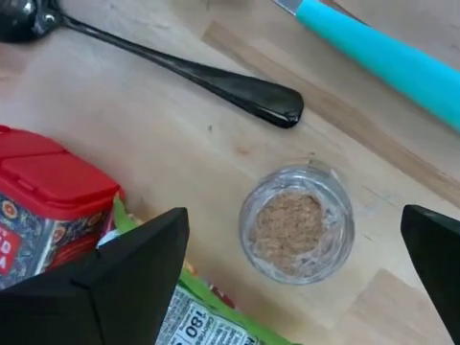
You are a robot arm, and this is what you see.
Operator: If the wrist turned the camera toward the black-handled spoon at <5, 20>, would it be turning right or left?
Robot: left
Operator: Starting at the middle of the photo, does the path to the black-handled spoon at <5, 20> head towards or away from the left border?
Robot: towards
